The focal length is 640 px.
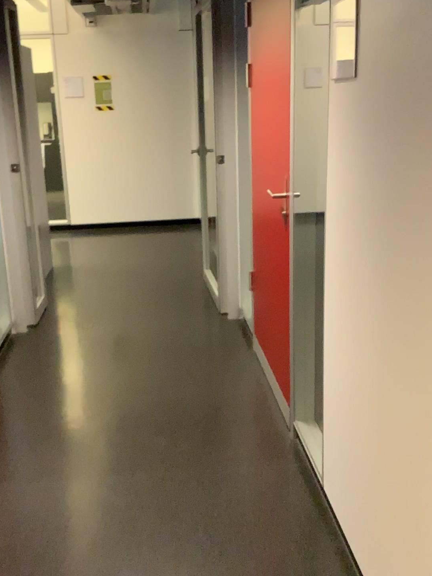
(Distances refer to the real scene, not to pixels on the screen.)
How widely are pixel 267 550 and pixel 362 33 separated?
5.30 feet

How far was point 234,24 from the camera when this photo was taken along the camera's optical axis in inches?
150

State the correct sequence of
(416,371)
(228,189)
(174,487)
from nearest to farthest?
(416,371)
(174,487)
(228,189)

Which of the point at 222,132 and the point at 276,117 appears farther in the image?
the point at 222,132

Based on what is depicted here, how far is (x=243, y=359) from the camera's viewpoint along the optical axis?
12.1 ft

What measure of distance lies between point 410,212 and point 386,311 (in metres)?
0.29

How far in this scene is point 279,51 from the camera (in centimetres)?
248

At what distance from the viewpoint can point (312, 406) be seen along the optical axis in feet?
8.65

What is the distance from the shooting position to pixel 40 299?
4484 millimetres

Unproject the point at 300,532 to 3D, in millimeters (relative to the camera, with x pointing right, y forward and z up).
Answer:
(283, 2235, -825)

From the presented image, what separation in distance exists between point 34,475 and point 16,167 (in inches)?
84.7

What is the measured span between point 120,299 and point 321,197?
8.75 feet

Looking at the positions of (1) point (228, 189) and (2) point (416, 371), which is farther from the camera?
(1) point (228, 189)

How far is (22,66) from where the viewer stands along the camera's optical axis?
3957 mm

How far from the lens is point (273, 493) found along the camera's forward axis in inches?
96.4

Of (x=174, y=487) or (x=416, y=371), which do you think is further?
(x=174, y=487)

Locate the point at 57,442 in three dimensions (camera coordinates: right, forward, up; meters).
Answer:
(-0.69, 2.82, -0.68)

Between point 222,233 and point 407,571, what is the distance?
3.08m

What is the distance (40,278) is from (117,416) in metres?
1.74

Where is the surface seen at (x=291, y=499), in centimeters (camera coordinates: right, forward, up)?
(27, 240, -77)

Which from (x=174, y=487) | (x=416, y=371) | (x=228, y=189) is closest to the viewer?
(x=416, y=371)

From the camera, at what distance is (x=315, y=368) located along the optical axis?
2591 mm

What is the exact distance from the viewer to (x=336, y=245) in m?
2.02
